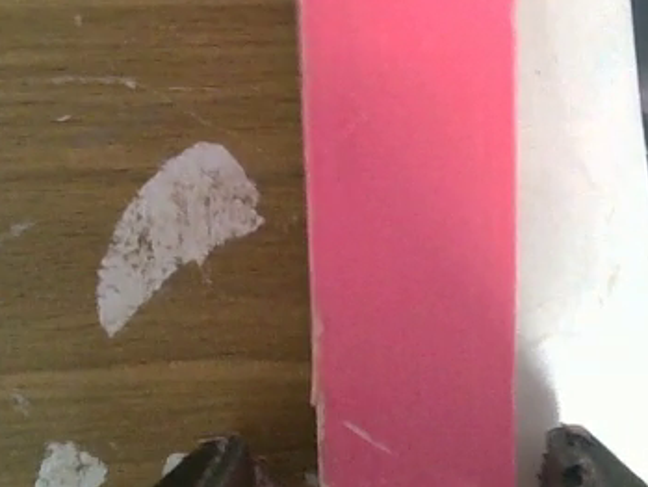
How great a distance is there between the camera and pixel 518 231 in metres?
0.093

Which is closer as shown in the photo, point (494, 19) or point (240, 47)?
point (494, 19)

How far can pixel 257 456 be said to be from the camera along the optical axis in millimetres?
99

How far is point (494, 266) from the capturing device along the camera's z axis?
2.90 inches

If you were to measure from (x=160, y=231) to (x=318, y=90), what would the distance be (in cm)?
3.3

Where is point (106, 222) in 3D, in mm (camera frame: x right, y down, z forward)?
(-27, -3, 92)

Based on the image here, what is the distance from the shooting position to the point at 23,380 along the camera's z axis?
0.313 ft

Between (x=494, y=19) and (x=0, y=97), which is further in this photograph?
(x=0, y=97)

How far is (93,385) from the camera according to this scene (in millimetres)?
96

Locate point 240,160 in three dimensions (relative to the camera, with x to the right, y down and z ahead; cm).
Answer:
(-1.0, -1.0, 9.2)

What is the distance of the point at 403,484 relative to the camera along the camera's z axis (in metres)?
0.079

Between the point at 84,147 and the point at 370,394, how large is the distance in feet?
0.150

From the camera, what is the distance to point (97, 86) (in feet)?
0.294

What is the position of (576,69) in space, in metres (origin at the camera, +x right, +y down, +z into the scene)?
(0.032, -0.022, 0.090)

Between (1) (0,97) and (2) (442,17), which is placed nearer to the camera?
(2) (442,17)

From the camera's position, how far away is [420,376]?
77 mm

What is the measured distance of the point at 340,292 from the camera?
74 mm

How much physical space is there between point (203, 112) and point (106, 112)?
0.038 ft

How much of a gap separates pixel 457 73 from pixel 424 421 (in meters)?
0.036

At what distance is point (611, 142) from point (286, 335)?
49 mm
